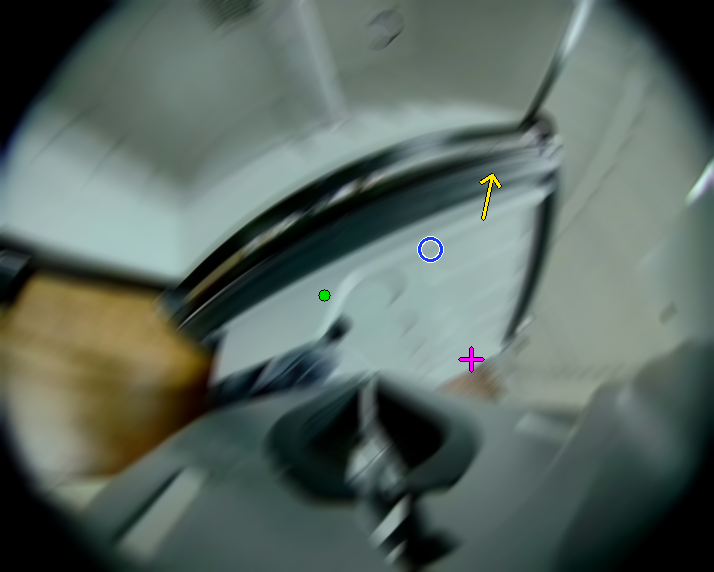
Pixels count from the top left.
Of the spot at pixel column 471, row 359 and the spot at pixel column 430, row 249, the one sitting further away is the spot at pixel column 471, row 359.
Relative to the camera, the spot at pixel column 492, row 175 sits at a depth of 0.095 m.
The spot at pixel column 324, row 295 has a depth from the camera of 0.109 m.
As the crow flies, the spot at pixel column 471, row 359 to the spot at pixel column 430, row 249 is 0.307 m.
